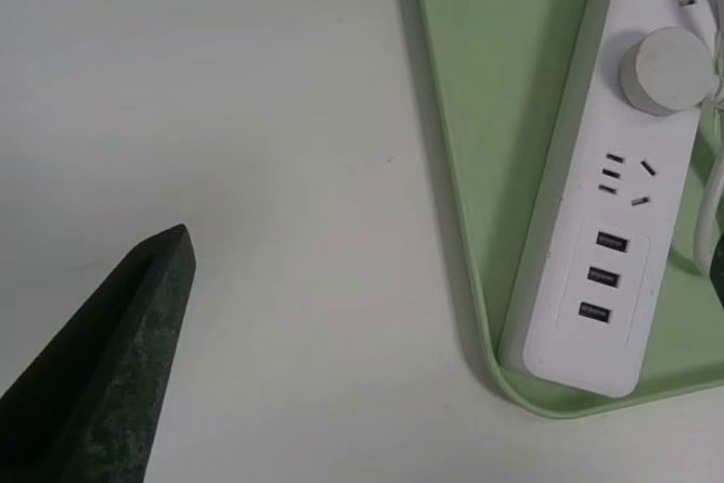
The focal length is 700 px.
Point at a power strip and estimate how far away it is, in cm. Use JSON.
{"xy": [597, 245], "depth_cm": 26.9}
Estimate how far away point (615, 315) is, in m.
0.268
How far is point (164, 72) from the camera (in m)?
0.281
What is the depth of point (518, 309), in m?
0.276
